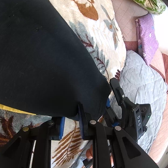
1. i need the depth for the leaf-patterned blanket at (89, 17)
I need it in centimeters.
Looks like 12.4cm.
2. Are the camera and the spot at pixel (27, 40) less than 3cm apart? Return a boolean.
False
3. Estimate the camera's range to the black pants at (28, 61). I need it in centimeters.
Looks like 6.1cm.
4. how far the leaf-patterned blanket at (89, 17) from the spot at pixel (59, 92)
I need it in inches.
approx 5.9in
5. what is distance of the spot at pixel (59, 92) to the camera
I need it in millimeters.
94mm, roughly.
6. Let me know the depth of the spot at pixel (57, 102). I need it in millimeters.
Roughly 92mm.
